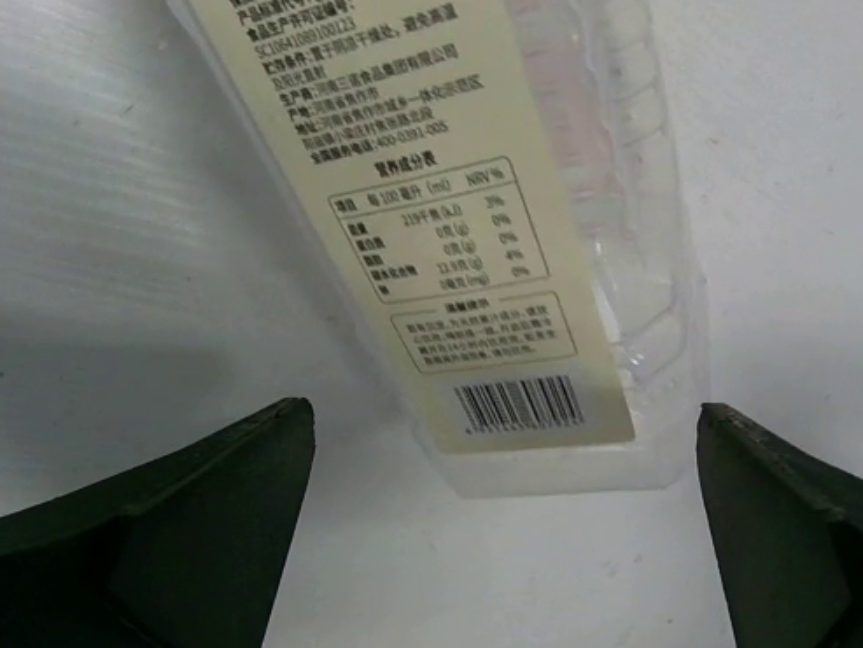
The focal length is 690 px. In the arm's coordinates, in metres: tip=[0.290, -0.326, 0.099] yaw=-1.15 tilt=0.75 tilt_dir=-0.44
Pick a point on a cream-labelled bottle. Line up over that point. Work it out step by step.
Cream-labelled bottle: at (436, 176)
Going straight down, the gripper lands at: (473, 394)
Error right in the image ~ -0.010 m
Error up in the image ~ 0.053 m
Image right, in the arm's axes = (cos(yaw), sin(yaw)) = (cos(-1.15), sin(-1.15)) = (0.408, -0.913)
Image up, in the arm's axes = (-sin(yaw), cos(yaw)) = (0.913, 0.408)
Move = error right * image right + error up * image up = -0.010 * (0.408, -0.913) + 0.053 * (0.913, 0.408) = (0.044, 0.031) m
New position = tip + move = (0.290, -0.326) + (0.044, 0.031) = (0.334, -0.295) m
Length of the move = sqrt(0.044**2 + 0.031**2) = 0.054 m
Lined up to begin with (within 0.02 m)? 0.054 >= 0.02, so no
